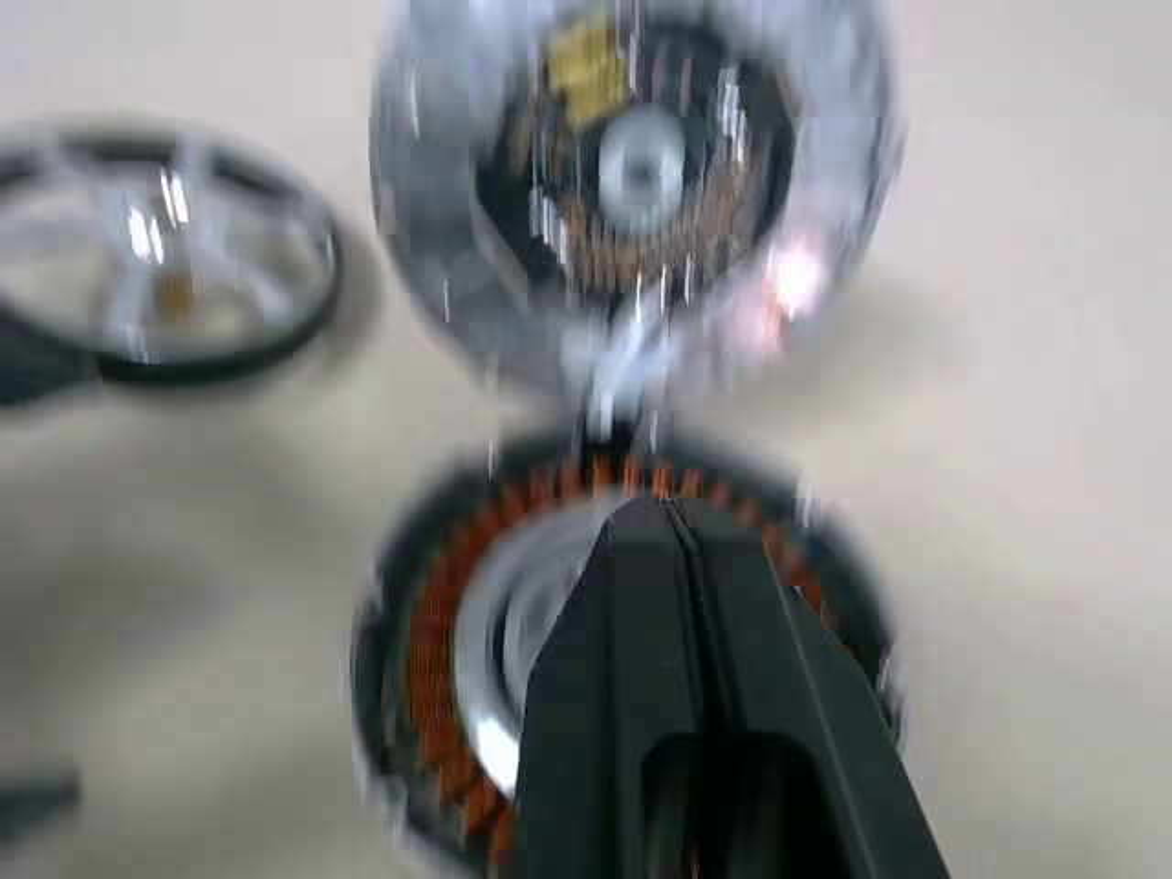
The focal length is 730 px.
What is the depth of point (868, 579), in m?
0.133
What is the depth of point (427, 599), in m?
0.133
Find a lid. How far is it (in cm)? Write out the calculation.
Location: (625, 193)
Opposite edges: (378, 216), (876, 216)
Span in the image = 876 − 378 = 498 px
True span ≈ 9.3 cm
Depth = focal length × true span ÷ span in the image = 730 × 9.3 ÷ 498 = 13.6 cm
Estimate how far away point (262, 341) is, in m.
0.169
